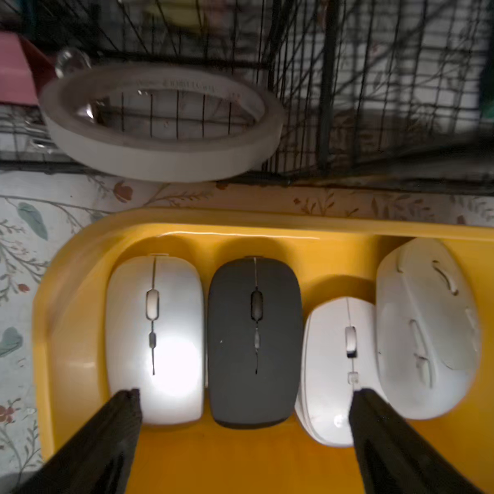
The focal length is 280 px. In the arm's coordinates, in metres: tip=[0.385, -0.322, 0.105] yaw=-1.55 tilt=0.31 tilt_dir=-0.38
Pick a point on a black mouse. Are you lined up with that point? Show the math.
Black mouse: pixel (255, 342)
Spot straight below the gripper: (227, 320)
Error right in the picture ≈ 0.016 m
Error up in the picture ≈ -0.012 m
Picture right, in the arm's axes = (cos(yaw), sin(yaw)) = (cos(-1.55), sin(-1.55)) = (0.021, -1.000)
Picture up, in the arm's axes = (-sin(yaw), cos(yaw)) = (1.000, 0.021)
Move = error right * picture right + error up * picture up = 0.016 * (0.021, -1.000) + (-0.012) * (1.000, 0.021) = (-0.012, -0.016) m
Target = tip + move = (0.385, -0.322) + (-0.012, -0.016) = (0.373, -0.338) m
Distance to move = sqrt((-0.012)^2 + (-0.016)^2) = 0.02000 m
Lined up (within 0.02 m)? 0.02000 >= 0.02, so no
